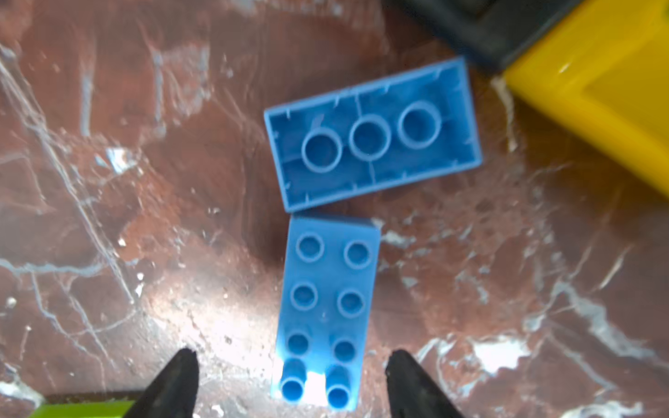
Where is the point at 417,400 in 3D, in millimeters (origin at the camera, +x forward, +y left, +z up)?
(80, -19, -41)

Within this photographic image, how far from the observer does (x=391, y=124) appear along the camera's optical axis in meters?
0.105

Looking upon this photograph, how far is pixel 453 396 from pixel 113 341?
0.147 metres

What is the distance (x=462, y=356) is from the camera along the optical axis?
14.2 cm

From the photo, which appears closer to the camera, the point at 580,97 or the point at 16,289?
the point at 580,97

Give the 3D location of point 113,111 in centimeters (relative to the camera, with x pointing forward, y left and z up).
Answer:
(11.3, 9.0, 3.7)

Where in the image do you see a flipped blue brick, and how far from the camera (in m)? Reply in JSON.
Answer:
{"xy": [372, 132], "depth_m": 0.104}

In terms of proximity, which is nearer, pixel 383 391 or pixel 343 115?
pixel 343 115

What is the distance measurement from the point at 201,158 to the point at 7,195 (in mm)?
86

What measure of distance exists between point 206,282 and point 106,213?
0.050m

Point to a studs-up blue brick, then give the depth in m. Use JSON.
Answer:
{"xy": [328, 309], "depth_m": 0.113}

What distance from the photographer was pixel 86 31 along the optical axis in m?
0.107

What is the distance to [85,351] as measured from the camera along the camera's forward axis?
5.00 inches

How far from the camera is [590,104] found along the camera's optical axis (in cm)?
9.5

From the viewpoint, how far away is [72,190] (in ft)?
0.380

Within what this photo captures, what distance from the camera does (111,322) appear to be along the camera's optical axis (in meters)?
0.126

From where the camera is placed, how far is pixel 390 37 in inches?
4.70

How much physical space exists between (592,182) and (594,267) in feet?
0.103
